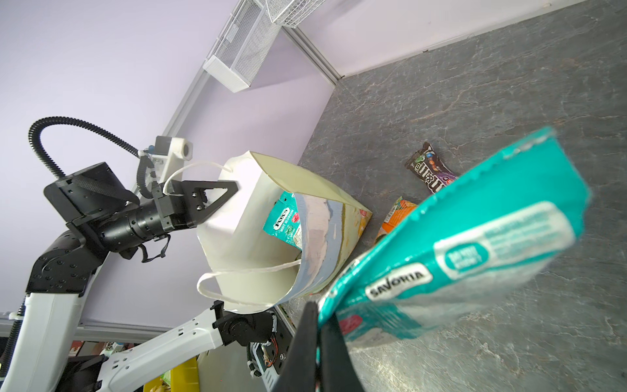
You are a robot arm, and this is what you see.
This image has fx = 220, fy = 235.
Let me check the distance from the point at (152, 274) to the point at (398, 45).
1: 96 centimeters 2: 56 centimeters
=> 1: 96 centimeters
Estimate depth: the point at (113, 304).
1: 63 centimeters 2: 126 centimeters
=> 1: 63 centimeters
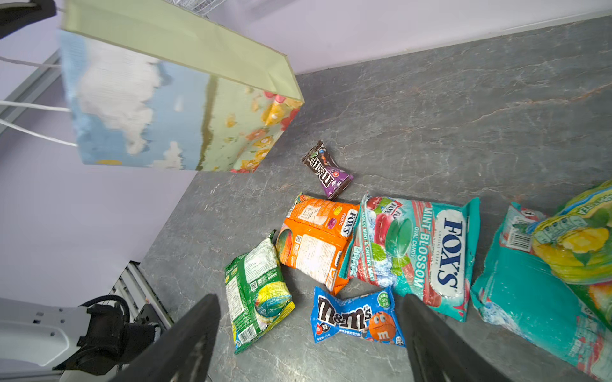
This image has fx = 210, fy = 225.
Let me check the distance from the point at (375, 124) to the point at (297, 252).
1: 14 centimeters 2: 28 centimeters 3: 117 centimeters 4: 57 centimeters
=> 2: 28 centimeters
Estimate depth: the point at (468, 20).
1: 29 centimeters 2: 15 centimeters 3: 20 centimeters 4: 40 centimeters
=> 4: 40 centimeters
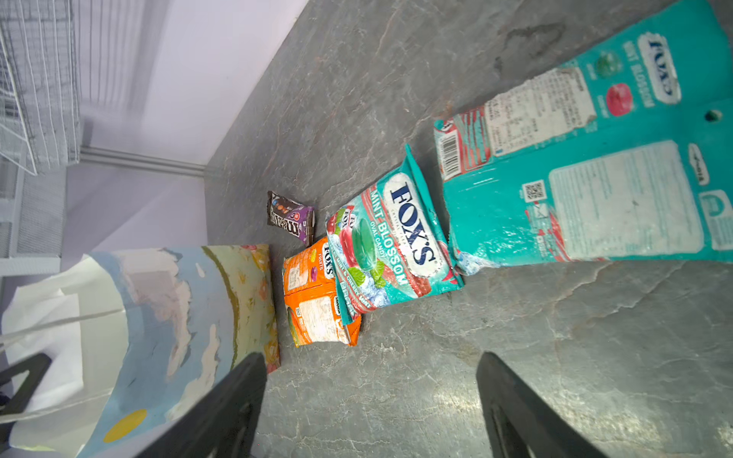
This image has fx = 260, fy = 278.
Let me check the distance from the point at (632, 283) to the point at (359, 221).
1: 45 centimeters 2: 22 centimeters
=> 2: 22 centimeters
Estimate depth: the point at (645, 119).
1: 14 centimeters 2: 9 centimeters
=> 1: 14 centimeters
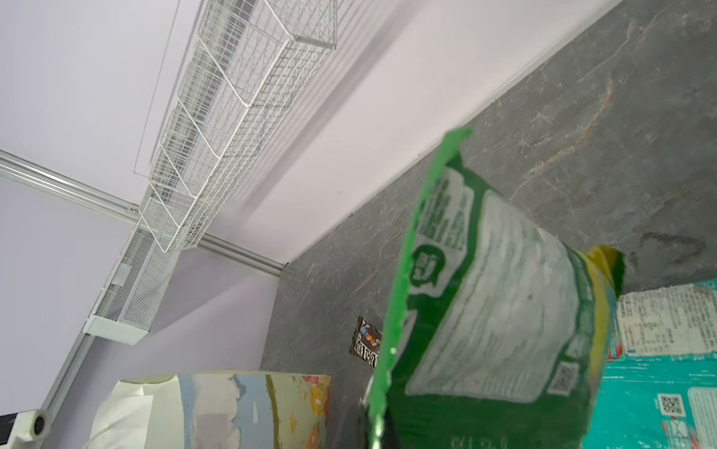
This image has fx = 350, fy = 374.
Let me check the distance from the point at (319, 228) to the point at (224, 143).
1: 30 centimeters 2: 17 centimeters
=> 1: 30 centimeters
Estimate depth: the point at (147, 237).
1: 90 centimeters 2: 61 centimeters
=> 1: 90 centimeters
